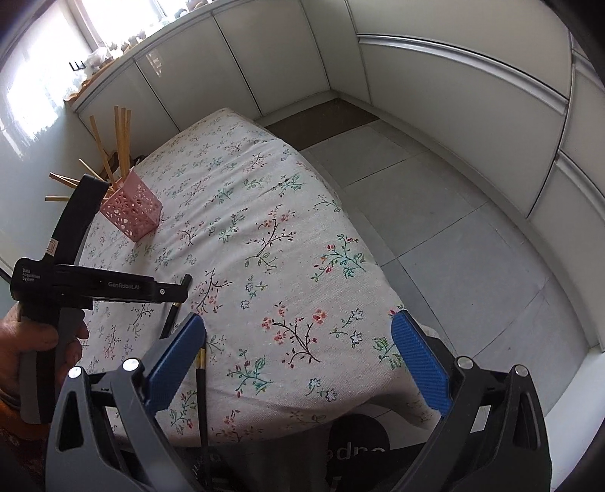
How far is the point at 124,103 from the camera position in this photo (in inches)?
27.15

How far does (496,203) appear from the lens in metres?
0.464

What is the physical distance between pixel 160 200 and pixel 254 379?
15.72 inches

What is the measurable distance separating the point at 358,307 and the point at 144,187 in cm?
39.8

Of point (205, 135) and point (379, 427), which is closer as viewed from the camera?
point (379, 427)

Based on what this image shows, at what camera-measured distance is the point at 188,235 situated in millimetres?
298

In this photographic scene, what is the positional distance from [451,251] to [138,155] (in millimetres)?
1354

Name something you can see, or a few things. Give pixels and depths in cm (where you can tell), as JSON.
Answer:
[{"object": "gold band", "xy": [201, 359]}, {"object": "table", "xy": [265, 227], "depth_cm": 25.1}]

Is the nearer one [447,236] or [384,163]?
[447,236]

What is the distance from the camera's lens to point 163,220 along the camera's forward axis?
0.353 m

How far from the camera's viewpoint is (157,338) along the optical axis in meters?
0.217

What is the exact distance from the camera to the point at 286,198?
0.875 ft

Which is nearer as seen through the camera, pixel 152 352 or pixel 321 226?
pixel 152 352

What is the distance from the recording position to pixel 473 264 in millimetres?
436

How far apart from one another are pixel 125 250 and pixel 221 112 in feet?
1.561

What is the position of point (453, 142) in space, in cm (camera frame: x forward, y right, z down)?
(50.7, 44.5, -31.0)

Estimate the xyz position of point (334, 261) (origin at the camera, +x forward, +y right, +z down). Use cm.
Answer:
(19.9, 3.1, 0.9)

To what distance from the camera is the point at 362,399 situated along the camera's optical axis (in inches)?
5.36
